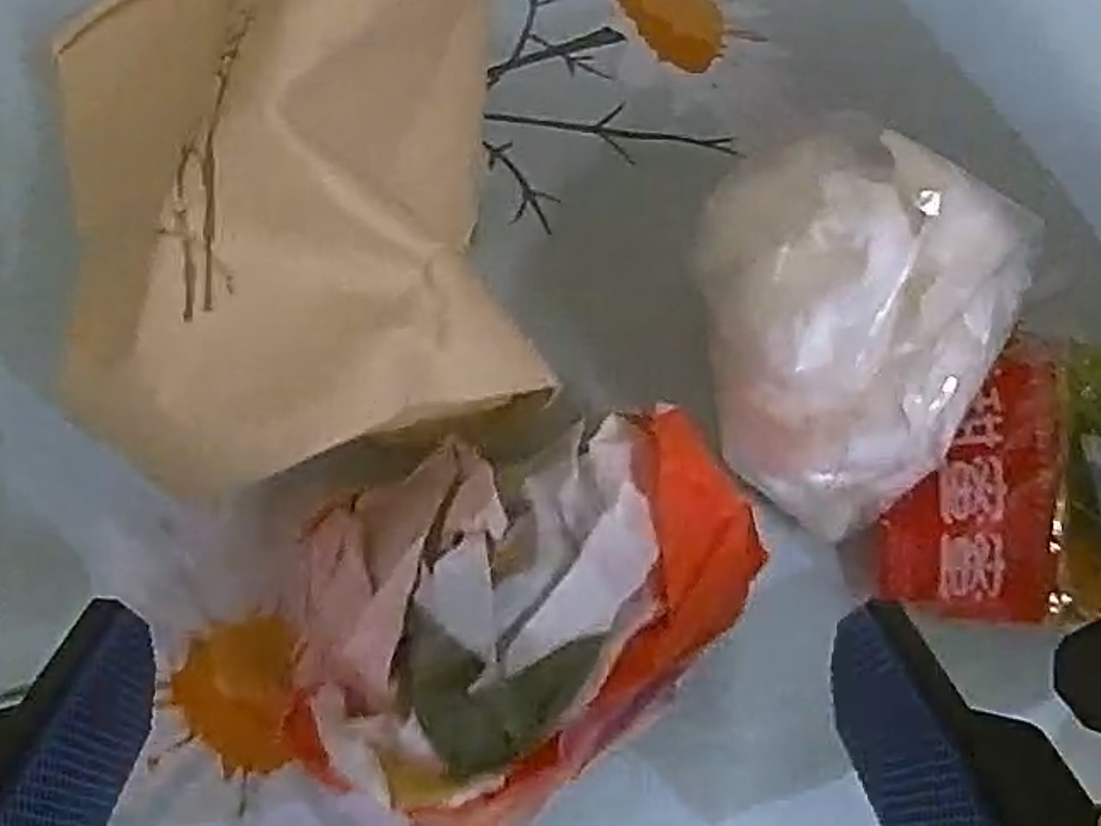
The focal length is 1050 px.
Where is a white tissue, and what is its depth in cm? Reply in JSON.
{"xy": [863, 276], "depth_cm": 11.5}
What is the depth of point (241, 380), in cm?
10.5
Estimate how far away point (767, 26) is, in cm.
19.0
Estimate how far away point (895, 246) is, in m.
0.115
